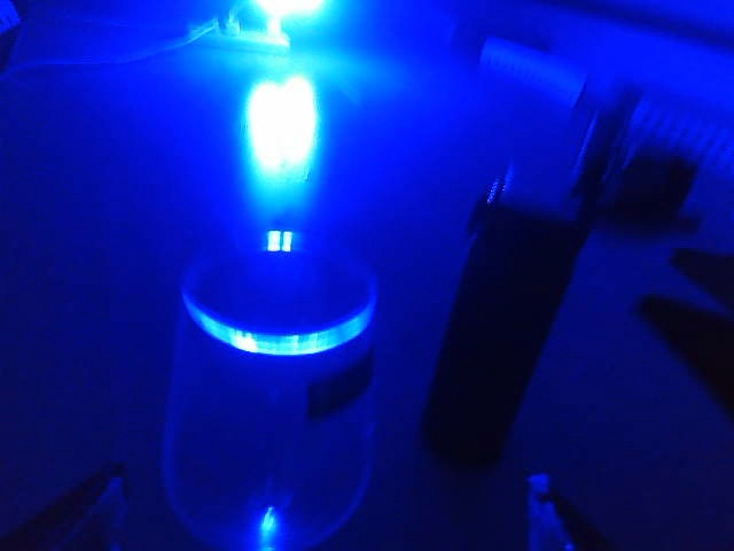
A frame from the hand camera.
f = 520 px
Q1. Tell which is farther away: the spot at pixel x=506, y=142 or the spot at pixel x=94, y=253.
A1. spot at pixel x=506, y=142

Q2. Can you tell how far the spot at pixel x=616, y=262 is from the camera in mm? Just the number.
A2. 663

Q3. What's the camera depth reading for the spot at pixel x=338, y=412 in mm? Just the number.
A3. 156

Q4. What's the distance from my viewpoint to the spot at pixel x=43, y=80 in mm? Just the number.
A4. 1060

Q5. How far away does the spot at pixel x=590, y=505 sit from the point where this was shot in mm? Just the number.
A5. 361

